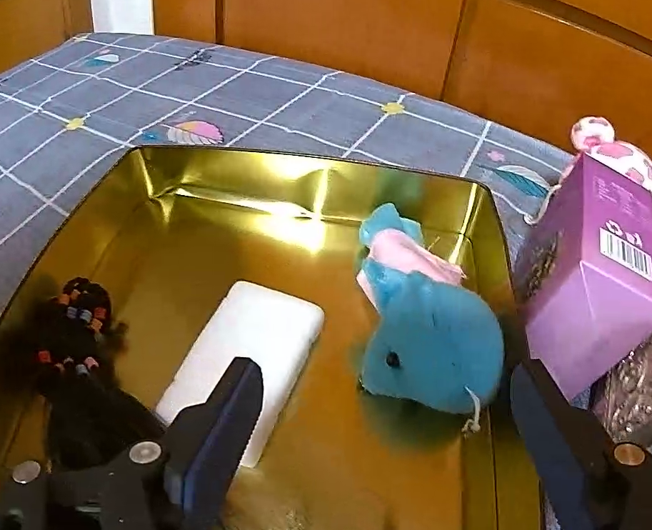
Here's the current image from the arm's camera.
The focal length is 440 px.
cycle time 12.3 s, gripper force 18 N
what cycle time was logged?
12.3 s

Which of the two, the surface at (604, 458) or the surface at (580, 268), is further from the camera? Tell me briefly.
The surface at (580, 268) is farther.

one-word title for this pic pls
Tray

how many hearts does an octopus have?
An octopus has three hearts.

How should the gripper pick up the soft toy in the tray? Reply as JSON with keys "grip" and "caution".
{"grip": "close gently around the middle of the body", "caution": "it's soft, so don't squeeze hard or pull on the loose string"}

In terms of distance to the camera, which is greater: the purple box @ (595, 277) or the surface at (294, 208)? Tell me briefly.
The surface at (294, 208) is the farther one.

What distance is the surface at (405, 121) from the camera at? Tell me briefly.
Close to 17.7 inches.

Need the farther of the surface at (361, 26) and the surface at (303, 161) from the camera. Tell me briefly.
The surface at (361, 26) sits farther back.

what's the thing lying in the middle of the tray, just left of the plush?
a white rectangular block

